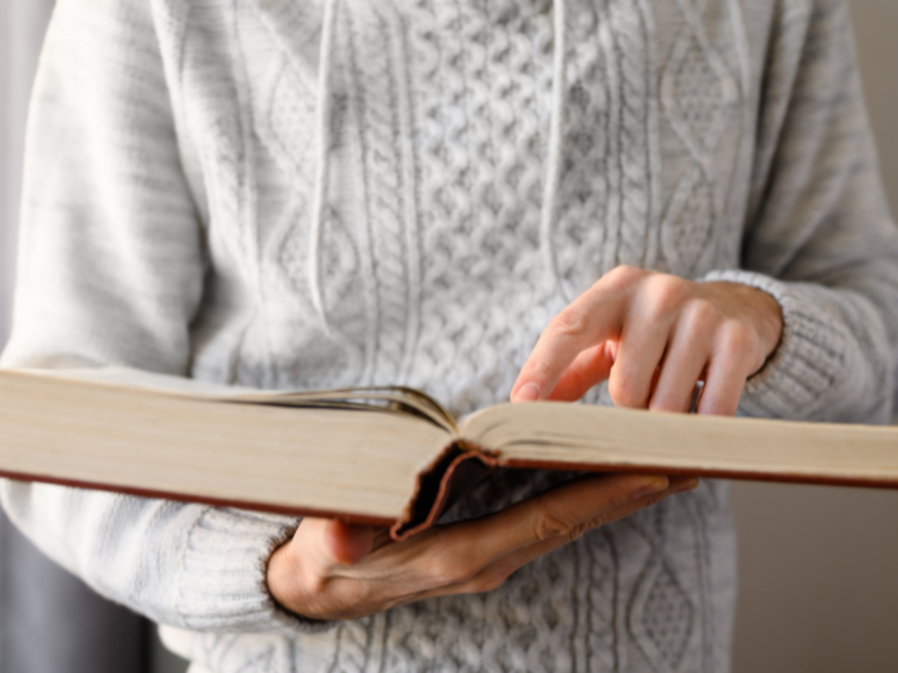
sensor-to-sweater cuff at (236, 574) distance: 42.0 cm
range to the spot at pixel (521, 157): 51.7 cm
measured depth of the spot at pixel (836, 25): 57.3 cm
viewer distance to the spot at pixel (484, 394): 52.1 cm
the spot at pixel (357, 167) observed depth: 52.6 cm
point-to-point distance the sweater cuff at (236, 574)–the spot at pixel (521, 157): 26.3 cm
